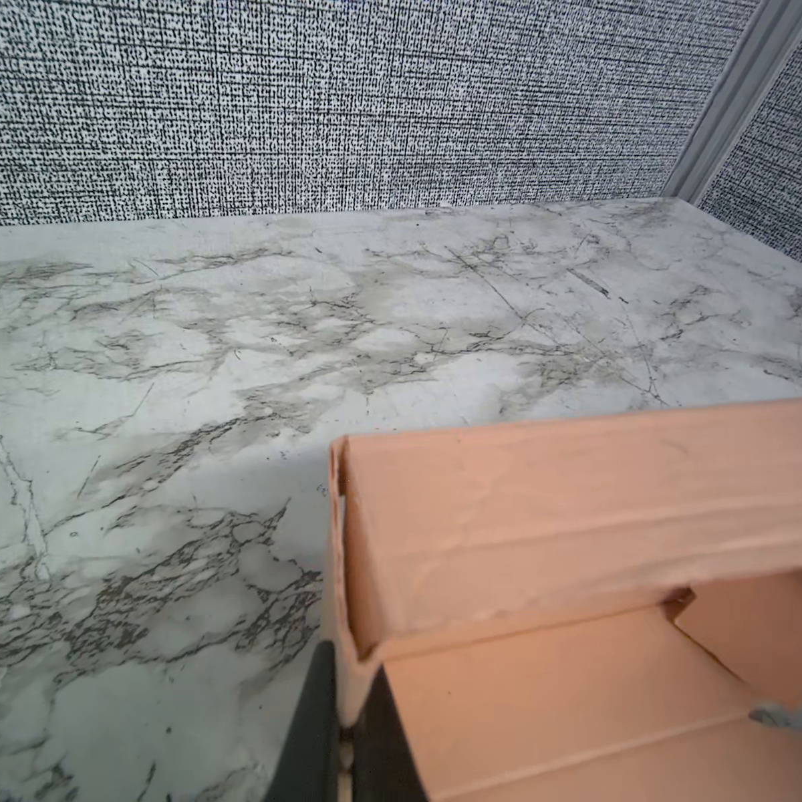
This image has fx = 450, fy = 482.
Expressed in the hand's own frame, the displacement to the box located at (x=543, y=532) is 3.7 centimetres to the right, 3.4 centimetres up and 0.1 centimetres forward.
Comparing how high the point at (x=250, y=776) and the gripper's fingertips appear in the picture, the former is lower.
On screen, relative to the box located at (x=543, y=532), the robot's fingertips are lower.
